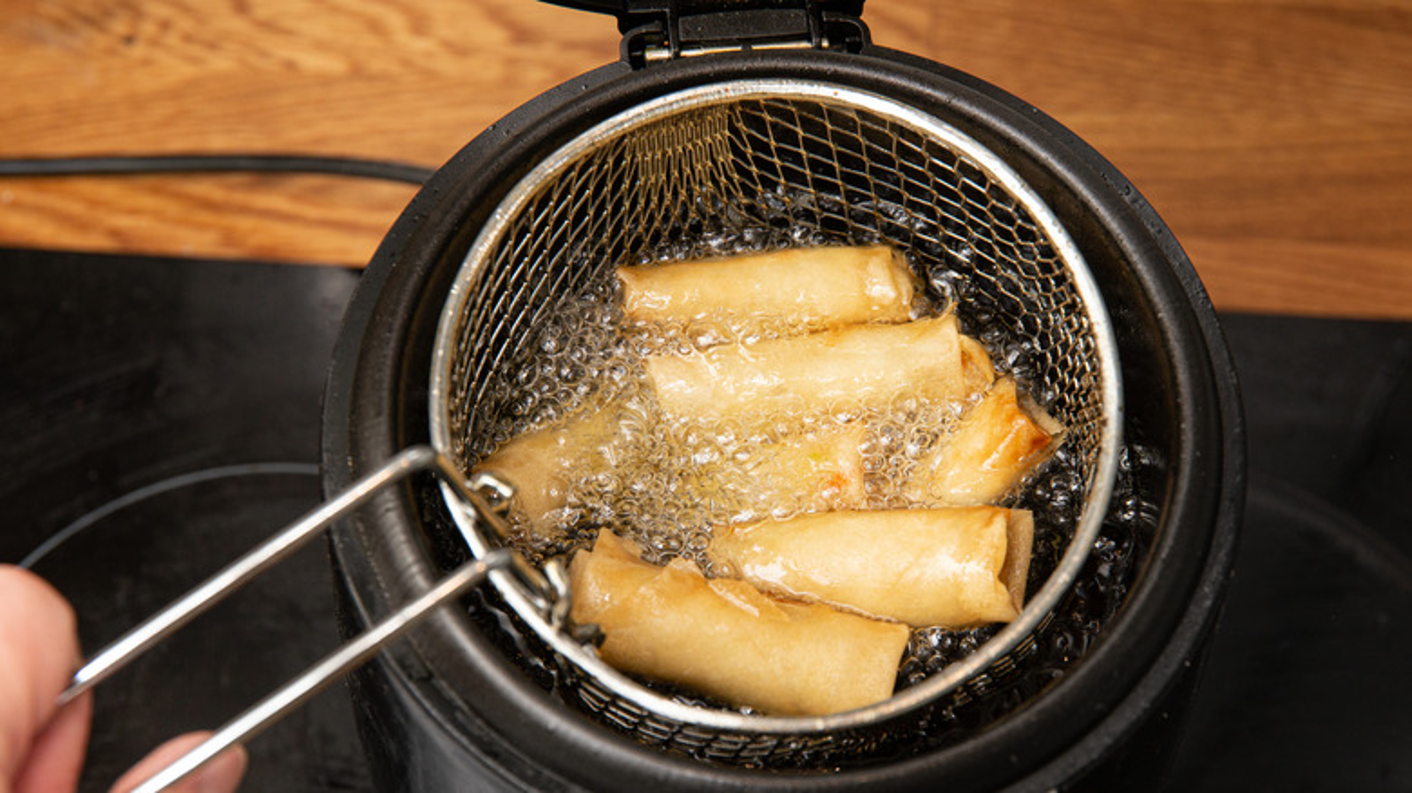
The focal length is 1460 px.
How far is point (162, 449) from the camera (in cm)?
51.7
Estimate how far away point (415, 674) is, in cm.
31.0
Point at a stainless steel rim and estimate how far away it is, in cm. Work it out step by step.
Pixel: (902, 118)
Endpoints: (511, 194), (1059, 596)
Size in pixels = √((1059 − 511)² + (596 − 194)²) = 680 px
Actual size ≈ 16.2 cm
Depth = focal length × actual size ÷ size in pixels = 1460 × 16.2 ÷ 680 = 34.8 cm
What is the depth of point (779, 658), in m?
0.348
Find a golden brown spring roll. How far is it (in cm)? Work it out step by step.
Pixel: (824, 370)
Endpoints: (654, 388), (987, 355)
Size in pixels = √((987 − 654)² + (388 − 355)²) = 335 px
Actual size ≈ 9.1 cm
Depth = focal length × actual size ÷ size in pixels = 1460 × 9.1 ÷ 335 = 39.7 cm
